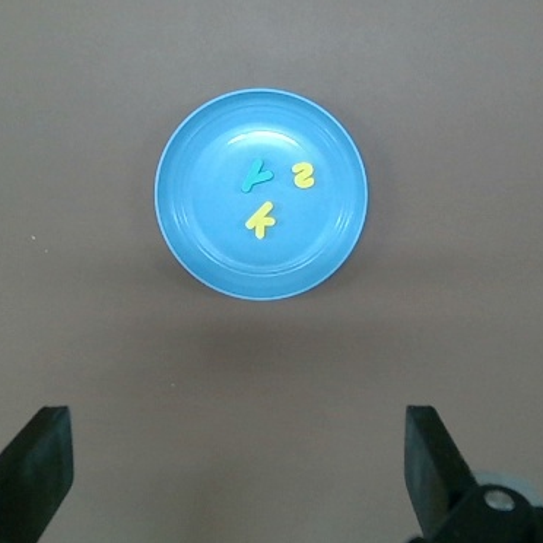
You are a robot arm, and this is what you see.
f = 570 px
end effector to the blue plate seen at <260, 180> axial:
380 millimetres.
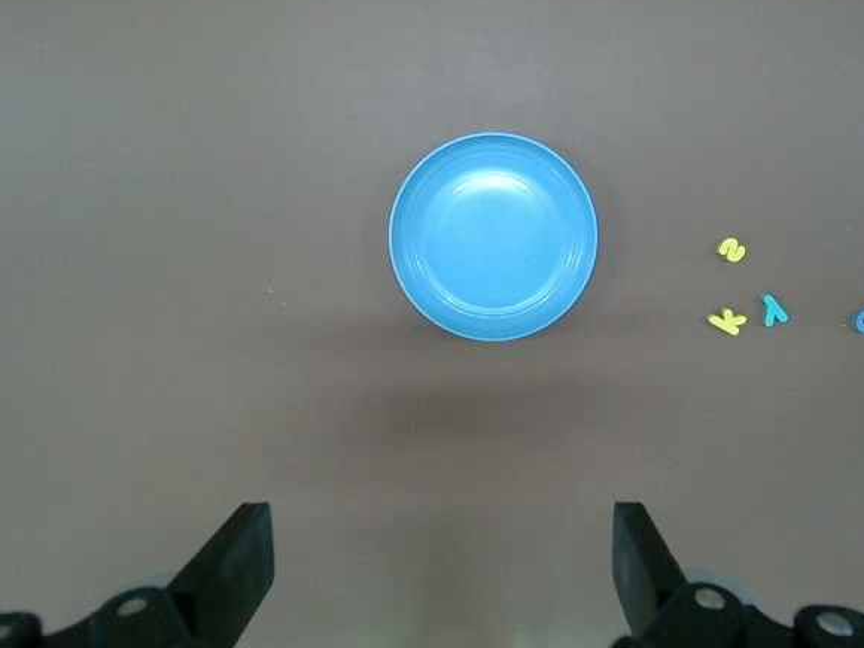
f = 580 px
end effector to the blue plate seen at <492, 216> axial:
405 millimetres.
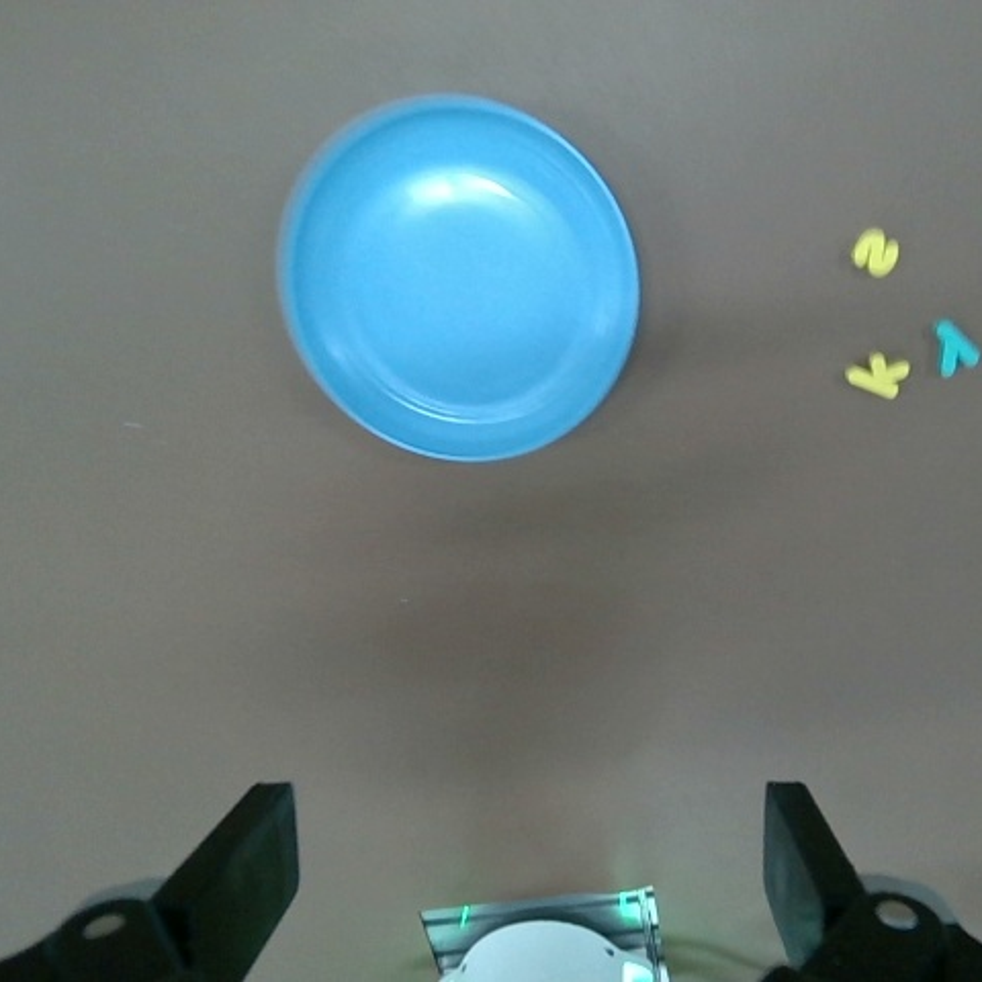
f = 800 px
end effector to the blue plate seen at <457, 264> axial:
302 millimetres.
